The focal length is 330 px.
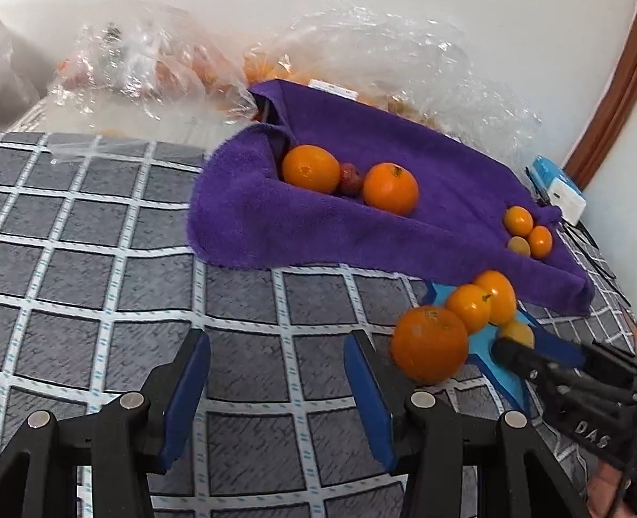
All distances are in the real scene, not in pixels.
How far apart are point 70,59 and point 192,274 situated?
0.736 feet

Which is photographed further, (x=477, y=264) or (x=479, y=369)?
(x=477, y=264)

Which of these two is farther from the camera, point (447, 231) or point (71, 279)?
point (447, 231)

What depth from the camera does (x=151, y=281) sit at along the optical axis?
0.469 ft

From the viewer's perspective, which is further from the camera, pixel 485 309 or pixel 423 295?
pixel 423 295

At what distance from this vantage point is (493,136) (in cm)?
45.4

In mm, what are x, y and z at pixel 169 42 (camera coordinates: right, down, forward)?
(-132, -203, 234)

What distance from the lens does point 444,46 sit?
39.6 cm

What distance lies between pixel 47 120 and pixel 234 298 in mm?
205

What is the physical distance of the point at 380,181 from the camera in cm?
22.3

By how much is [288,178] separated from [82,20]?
41.5 centimetres

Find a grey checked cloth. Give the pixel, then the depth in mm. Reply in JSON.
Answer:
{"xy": [42, 283], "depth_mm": 116}

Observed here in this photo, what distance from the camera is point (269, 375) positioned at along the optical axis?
5.33 inches

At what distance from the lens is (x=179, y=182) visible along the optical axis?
0.196 m

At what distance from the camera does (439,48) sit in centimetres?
39.4

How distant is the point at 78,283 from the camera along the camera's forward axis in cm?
12.6

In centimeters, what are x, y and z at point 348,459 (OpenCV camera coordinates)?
(1.5, 8.4, 12.0)

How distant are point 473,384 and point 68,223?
25.1cm
